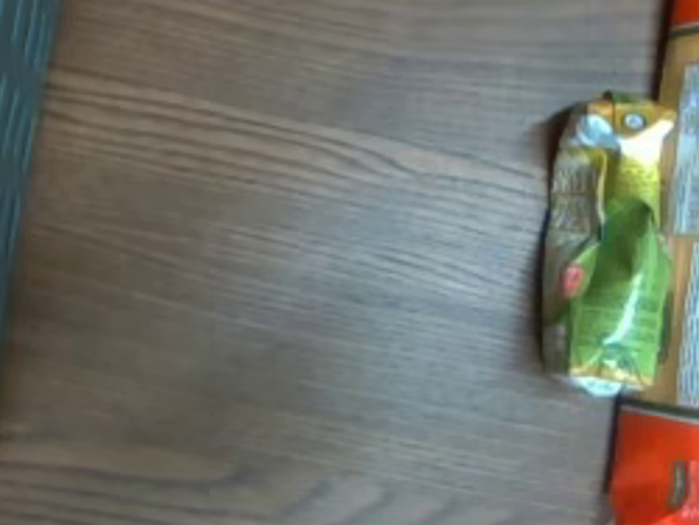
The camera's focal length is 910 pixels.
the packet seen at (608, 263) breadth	5.4 centimeters
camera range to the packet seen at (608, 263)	39.2 centimeters
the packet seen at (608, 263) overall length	12.8 centimeters
